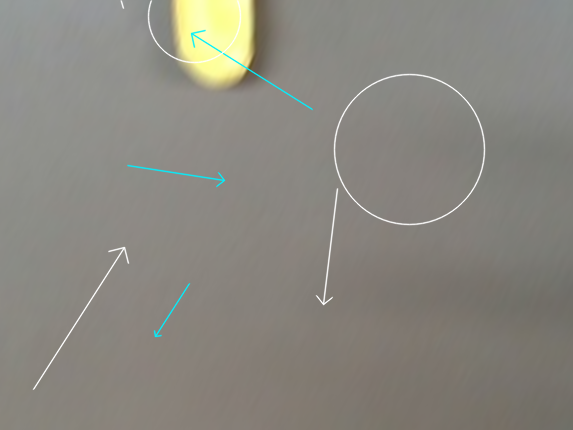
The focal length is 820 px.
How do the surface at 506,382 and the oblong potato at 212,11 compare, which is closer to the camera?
the oblong potato at 212,11

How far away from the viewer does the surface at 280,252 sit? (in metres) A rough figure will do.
approx. 0.62 m

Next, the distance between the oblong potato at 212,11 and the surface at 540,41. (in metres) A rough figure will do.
approx. 0.23 m

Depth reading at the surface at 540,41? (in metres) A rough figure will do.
approx. 0.58 m

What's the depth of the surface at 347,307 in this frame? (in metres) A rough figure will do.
approx. 0.63 m

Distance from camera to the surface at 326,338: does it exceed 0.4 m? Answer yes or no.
yes

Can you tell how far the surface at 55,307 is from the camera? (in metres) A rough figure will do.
approx. 0.63 m

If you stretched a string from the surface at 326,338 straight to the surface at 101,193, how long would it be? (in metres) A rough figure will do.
approx. 0.21 m

